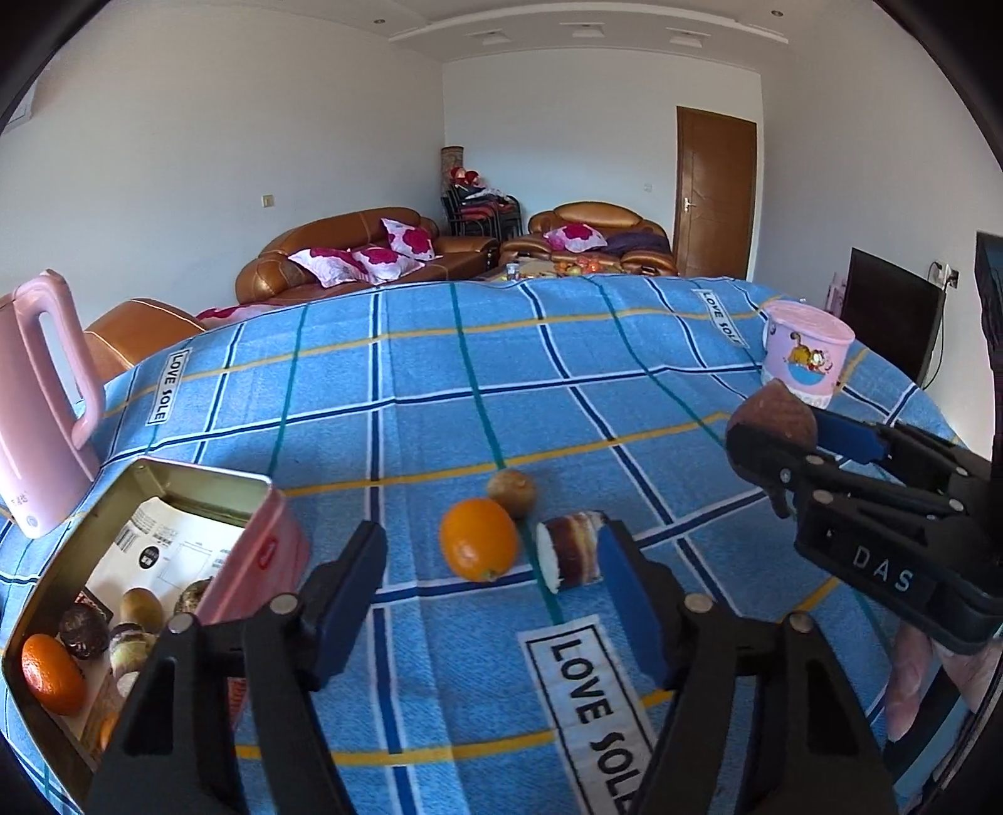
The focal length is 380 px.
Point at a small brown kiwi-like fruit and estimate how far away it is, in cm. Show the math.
Pixel: (509, 488)
Opposite edges: (494, 474), (532, 507)
Apparent span = sqrt((532 - 494)^2 + (507 - 474)^2) = 50 px
Real span ≈ 2.6 cm
Distance = focal length * real span / apparent span = 380 * 2.6 / 50 = 19.8 cm
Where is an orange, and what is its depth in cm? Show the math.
Pixel: (478, 538)
Opposite edges: (460, 501), (498, 577)
Apparent span = sqrt((498 - 460)^2 + (577 - 501)^2) = 85 px
Real span ≈ 3.8 cm
Distance = focal length * real span / apparent span = 380 * 3.8 / 85 = 17.0 cm
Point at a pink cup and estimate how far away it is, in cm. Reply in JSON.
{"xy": [806, 343], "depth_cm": 25.1}
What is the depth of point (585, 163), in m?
3.220
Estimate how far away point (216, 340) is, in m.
0.324
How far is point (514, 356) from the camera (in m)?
0.327
